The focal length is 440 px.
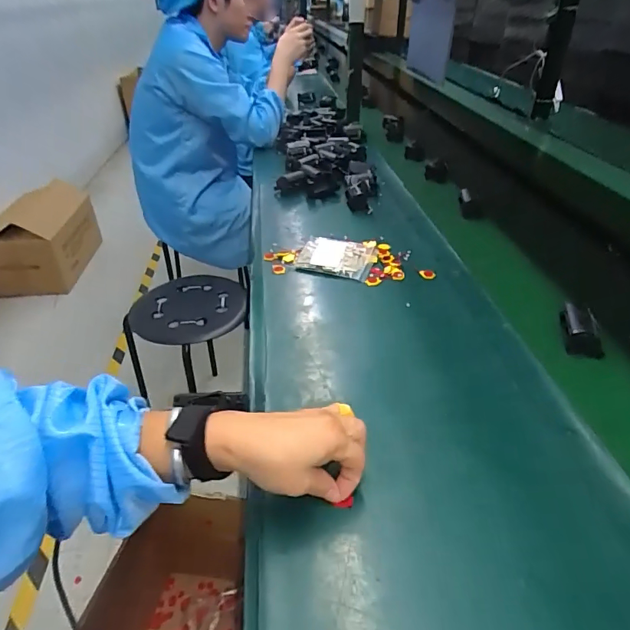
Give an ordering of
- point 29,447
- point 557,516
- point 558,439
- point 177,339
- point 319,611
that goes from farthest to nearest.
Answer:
point 177,339, point 558,439, point 557,516, point 319,611, point 29,447

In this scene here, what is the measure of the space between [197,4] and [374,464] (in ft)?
5.157

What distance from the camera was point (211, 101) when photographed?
1.283 m

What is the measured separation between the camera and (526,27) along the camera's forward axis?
188.4cm

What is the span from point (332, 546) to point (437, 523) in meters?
0.094

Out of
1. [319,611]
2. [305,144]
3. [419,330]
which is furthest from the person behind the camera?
[305,144]

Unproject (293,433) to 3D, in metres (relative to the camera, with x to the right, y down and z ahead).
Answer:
(-0.017, 0.098, 0.372)

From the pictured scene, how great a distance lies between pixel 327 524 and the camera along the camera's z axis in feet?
1.309

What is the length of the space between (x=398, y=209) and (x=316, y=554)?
70.0cm

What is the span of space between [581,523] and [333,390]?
0.272m

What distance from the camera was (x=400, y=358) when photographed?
56.3 cm

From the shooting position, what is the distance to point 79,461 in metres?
0.336

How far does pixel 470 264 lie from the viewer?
72.9 cm

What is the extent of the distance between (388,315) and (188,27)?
3.867 feet

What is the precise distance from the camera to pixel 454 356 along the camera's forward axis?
55.5 cm

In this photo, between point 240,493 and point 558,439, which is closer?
point 558,439

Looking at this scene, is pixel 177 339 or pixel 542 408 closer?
pixel 542 408

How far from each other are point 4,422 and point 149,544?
2.973 ft

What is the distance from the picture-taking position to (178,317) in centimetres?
117.8

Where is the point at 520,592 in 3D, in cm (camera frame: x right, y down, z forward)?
(15.6, 21.0, 33.4)

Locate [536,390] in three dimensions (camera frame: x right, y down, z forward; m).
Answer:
(0.253, 0.086, 0.497)

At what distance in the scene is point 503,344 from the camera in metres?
0.568
